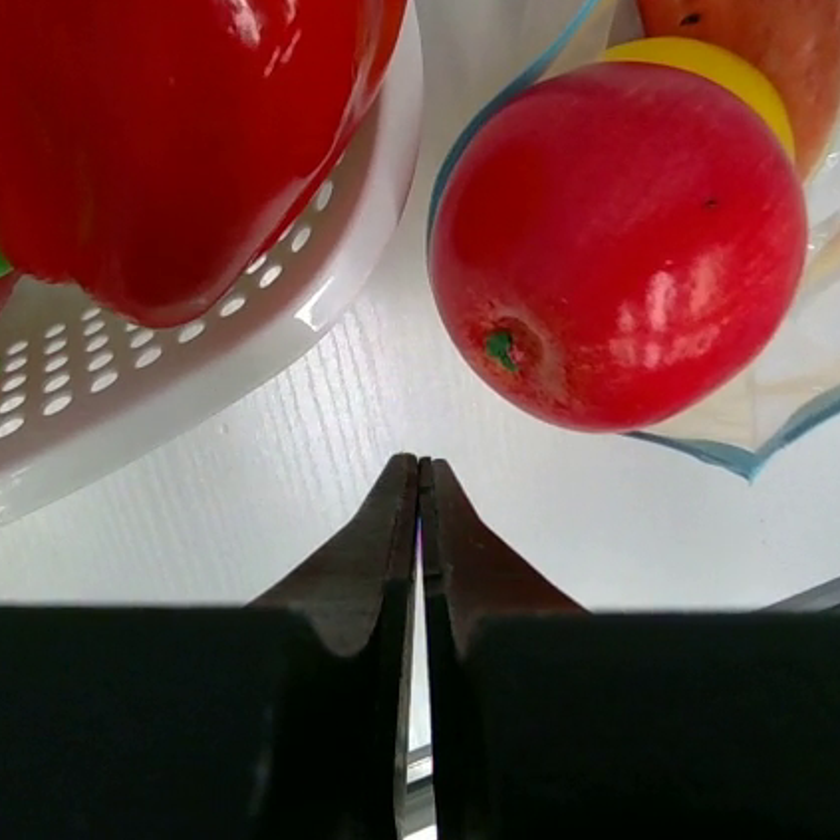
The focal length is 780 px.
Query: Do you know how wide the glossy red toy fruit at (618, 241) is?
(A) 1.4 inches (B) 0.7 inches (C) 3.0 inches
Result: (C) 3.0 inches
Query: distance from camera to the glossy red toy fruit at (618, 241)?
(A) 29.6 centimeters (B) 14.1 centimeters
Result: (B) 14.1 centimeters
